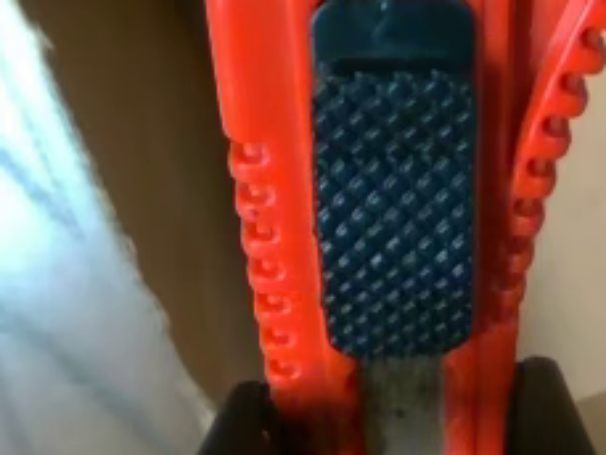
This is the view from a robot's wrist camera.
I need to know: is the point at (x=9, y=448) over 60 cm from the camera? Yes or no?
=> no
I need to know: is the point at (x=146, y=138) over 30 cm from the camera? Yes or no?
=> no
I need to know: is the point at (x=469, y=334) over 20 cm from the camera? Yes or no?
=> no
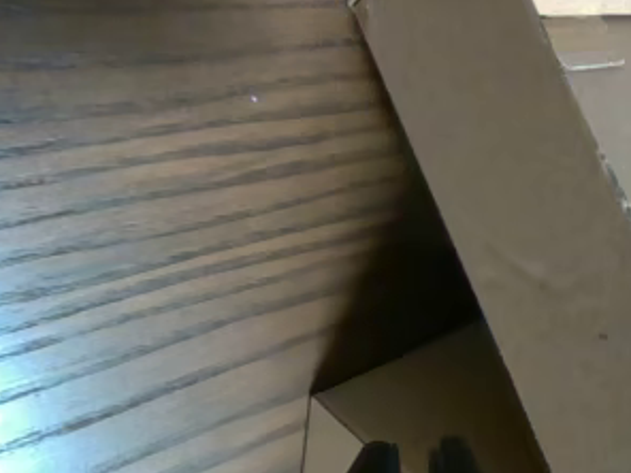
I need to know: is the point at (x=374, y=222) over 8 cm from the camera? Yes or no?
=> yes
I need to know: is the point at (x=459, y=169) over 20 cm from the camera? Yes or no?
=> no
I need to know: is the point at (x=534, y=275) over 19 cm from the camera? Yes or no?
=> no
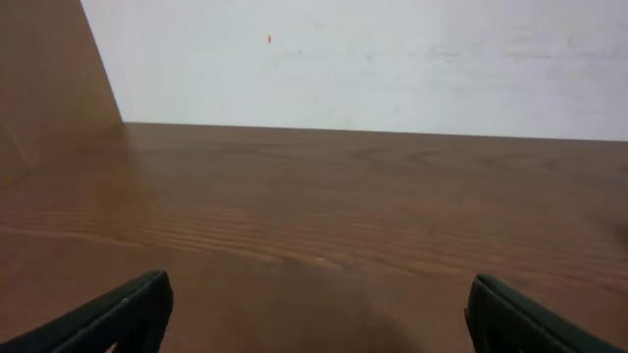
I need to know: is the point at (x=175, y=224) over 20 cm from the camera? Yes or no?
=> yes
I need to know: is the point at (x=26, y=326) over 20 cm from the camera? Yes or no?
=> yes
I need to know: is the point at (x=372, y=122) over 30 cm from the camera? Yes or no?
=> yes
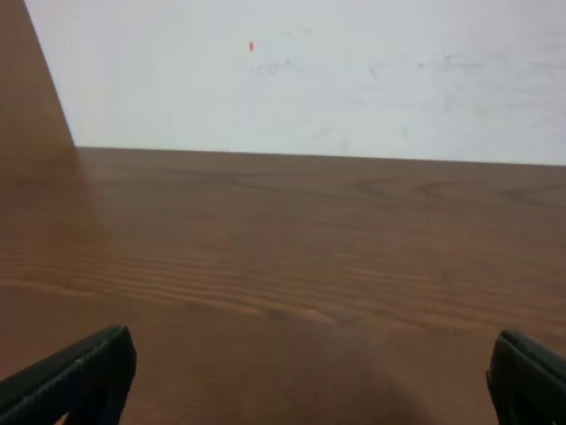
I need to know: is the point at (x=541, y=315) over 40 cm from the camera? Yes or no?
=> no
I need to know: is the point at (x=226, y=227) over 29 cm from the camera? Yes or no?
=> yes
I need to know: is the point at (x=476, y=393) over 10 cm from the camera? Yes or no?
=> yes
